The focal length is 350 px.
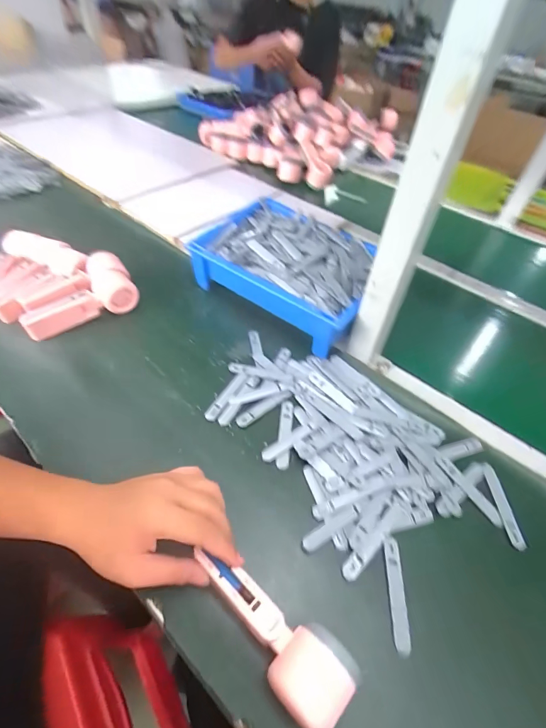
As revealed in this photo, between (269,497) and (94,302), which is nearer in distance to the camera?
(269,497)

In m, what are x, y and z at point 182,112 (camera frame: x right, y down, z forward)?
(-0.383, -1.058, 1.483)

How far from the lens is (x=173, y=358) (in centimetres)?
53.9

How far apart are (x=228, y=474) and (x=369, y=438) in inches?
7.23

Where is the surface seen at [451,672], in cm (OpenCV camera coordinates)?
(16.4, 28.4, 32.5)

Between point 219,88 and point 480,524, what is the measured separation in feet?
6.193

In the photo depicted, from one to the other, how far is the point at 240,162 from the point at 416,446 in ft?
3.319

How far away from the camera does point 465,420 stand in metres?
0.498

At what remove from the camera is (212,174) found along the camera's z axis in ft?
3.292

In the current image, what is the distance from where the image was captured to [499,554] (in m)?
0.375

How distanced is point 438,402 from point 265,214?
1.466 ft

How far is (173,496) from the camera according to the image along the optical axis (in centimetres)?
31.3

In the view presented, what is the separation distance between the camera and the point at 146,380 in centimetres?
51.3

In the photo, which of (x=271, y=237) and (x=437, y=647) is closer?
(x=437, y=647)

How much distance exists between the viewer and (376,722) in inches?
11.84

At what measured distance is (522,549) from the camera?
0.380 m

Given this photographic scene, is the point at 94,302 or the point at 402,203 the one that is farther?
the point at 94,302

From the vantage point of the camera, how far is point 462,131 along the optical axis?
327mm

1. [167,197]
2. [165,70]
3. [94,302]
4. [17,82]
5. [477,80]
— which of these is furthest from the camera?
[165,70]

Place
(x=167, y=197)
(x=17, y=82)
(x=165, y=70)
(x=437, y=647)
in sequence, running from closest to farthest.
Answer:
(x=437, y=647)
(x=167, y=197)
(x=17, y=82)
(x=165, y=70)

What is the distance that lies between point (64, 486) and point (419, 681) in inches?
14.64

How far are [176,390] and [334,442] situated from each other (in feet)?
0.756

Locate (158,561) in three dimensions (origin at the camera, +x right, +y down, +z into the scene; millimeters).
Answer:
(-100, 173, 309)
